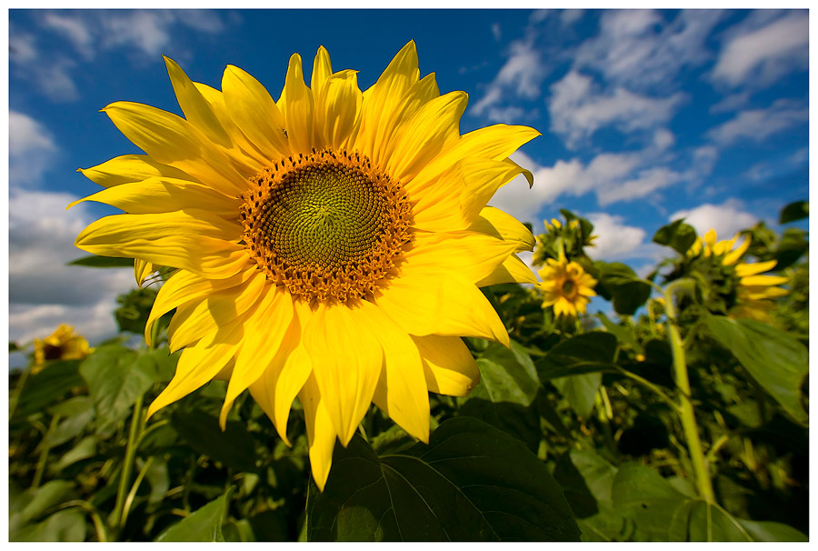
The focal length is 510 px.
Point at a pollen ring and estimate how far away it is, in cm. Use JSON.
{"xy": [326, 224], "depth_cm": 29.6}
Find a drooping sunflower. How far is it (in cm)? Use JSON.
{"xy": [316, 238], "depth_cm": 29.3}
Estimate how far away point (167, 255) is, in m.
0.245
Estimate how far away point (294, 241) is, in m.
0.291
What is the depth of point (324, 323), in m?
0.275
